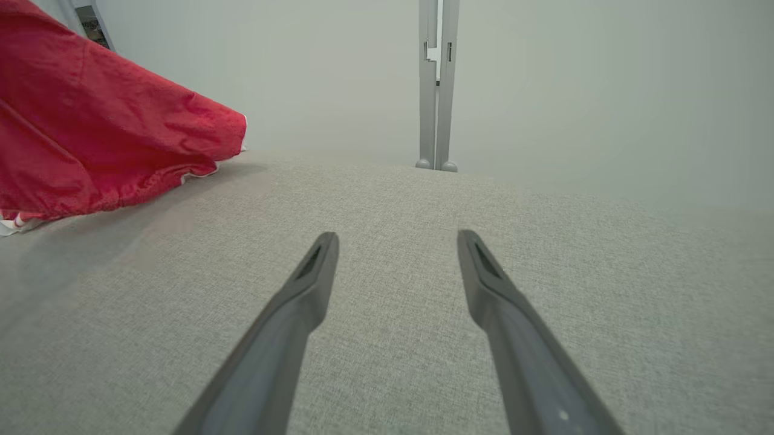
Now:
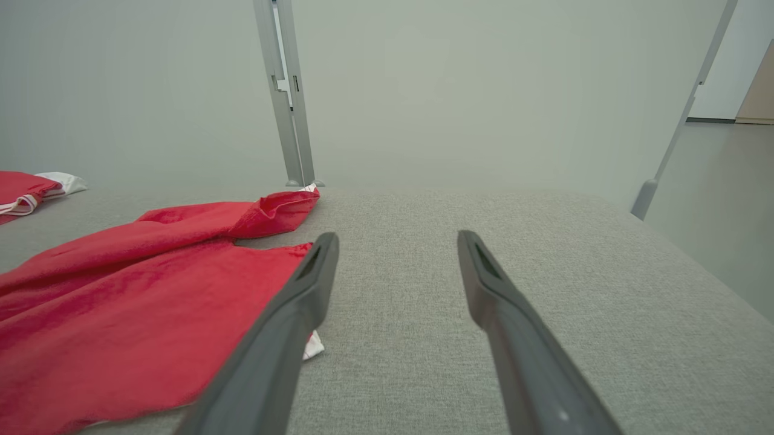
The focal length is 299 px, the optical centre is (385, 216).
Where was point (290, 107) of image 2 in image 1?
[436, 81]
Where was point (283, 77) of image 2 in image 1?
[435, 44]
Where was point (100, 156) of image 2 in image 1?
[253, 119]
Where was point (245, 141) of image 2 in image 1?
[383, 115]
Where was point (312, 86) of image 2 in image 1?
[467, 56]
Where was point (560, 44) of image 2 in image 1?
out of view
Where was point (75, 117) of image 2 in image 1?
[237, 80]
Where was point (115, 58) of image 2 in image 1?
[276, 23]
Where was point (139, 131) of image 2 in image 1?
[289, 97]
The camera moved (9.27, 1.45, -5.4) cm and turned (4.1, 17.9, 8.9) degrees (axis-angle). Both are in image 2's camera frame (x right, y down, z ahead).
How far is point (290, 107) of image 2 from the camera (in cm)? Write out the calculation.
In image 1: (436, 81)
Lens distortion: small
Corrected for the turn = (436, 81) rotated by (-4.1, -17.9, -8.9) degrees = (323, 106)
Parallax in x = 323 - 290 = 33 px
Pixels from centre = 323 - 385 = -62 px
Depth = (focal length * move right - pixels from centre * move ahead) / parallax = (299 * 9.27 - (-62) * (-5.4)) / 33 = (2771.73 - 334.8) / 33 = 2436.93 / 33 = 73.8 cm
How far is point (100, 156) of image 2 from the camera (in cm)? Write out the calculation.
In image 1: (253, 119)
Lens distortion: too large to triangulate
Depth by eye: about 79.1 cm
